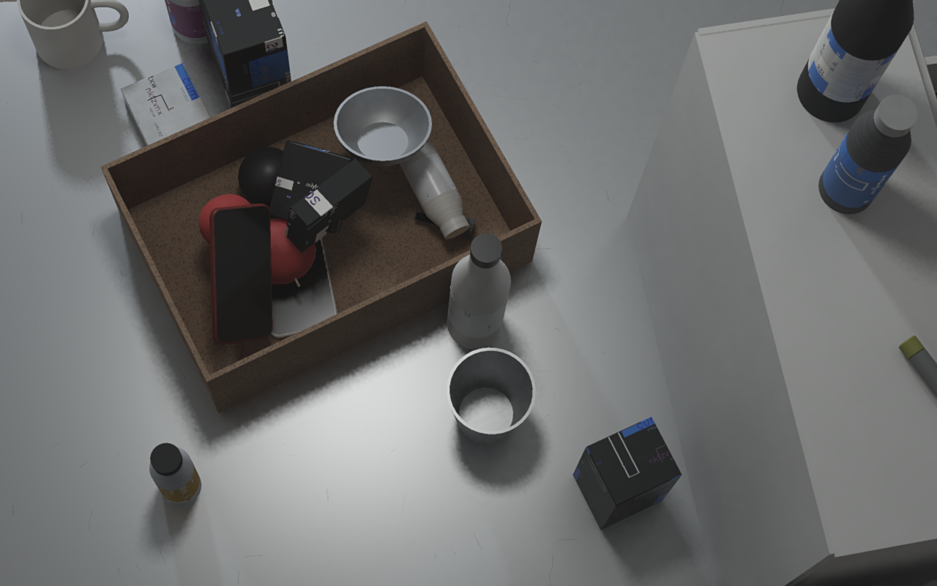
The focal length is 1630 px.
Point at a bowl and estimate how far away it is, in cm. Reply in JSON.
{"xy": [382, 125], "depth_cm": 176.2}
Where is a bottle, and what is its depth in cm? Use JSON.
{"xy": [868, 155], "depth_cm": 127.4}
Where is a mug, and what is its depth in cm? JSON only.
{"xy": [72, 36], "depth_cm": 179.4}
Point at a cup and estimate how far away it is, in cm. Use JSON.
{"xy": [490, 393], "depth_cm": 175.0}
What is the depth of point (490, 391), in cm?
175.1
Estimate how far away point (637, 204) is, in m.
1.763
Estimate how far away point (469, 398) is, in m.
1.747
